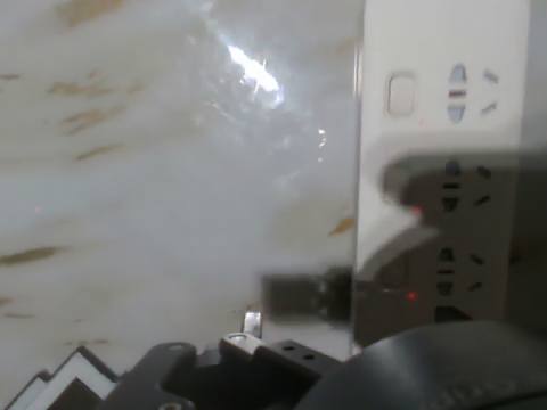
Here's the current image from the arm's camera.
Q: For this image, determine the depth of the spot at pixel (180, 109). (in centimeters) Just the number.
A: 28.3
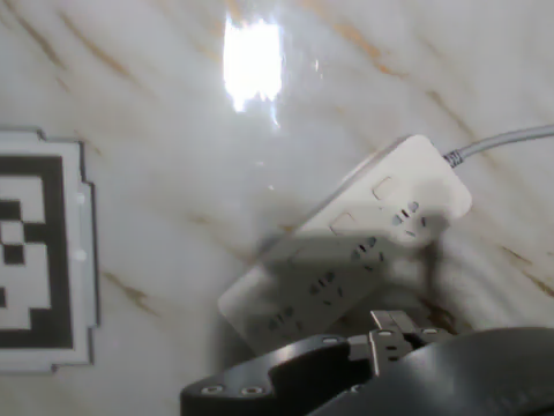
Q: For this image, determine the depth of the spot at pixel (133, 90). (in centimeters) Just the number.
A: 41.0
